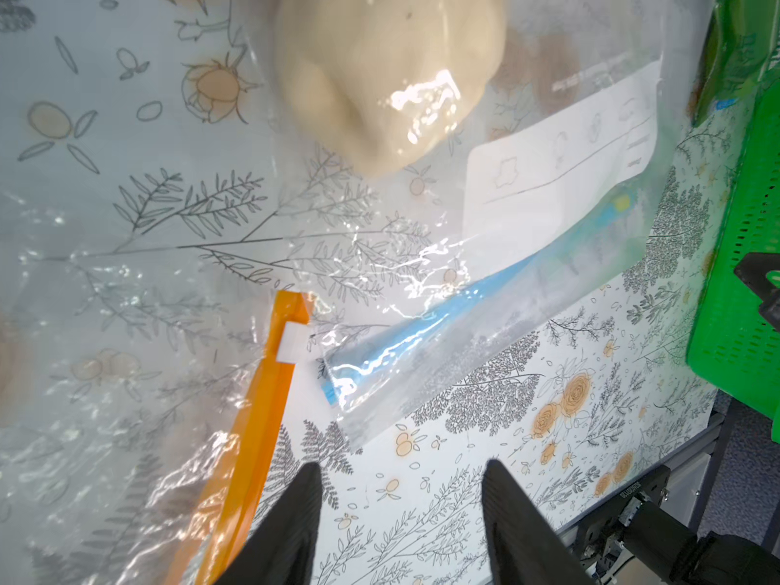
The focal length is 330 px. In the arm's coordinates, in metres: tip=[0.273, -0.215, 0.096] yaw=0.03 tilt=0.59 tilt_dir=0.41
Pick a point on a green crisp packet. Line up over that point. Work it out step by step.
Green crisp packet: pixel (770, 39)
Spot straight below the gripper: (312, 363)
Gap right in the picture: about 0.304 m
Gap up in the picture: about 0.168 m
Picture right, in the arm's axes = (cos(yaw), sin(yaw)) = (cos(0.03), sin(0.03)) = (1.000, 0.030)
Picture up, in the arm's axes = (-sin(yaw), cos(yaw)) = (-0.030, 1.000)
Move = gap right * picture right + gap up * picture up = 0.304 * (1.000, 0.030) + 0.168 * (-0.030, 1.000) = (0.299, 0.177) m
New position = tip + move = (0.273, -0.215) + (0.299, 0.177) = (0.572, -0.038) m
Length of the move = sqrt(0.299^2 + 0.177^2) = 0.347 m
Lined up to begin with (within 0.02 m)? 0.347 >= 0.02, so no
